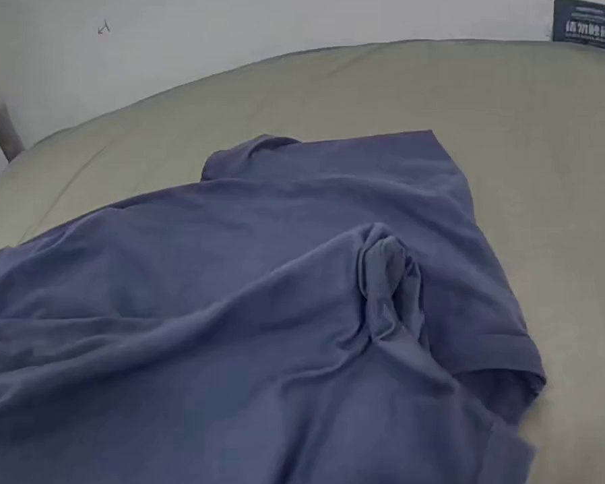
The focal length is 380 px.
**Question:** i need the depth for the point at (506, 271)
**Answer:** approximately 188 mm

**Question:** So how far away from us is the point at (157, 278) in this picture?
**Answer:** approximately 312 mm

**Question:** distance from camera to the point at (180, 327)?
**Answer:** approximately 247 mm

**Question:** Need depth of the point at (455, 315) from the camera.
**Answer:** approximately 198 mm

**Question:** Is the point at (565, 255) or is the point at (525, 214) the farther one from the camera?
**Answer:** the point at (525, 214)

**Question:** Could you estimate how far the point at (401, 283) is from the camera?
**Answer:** approximately 215 mm

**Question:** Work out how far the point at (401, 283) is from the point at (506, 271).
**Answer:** approximately 61 mm

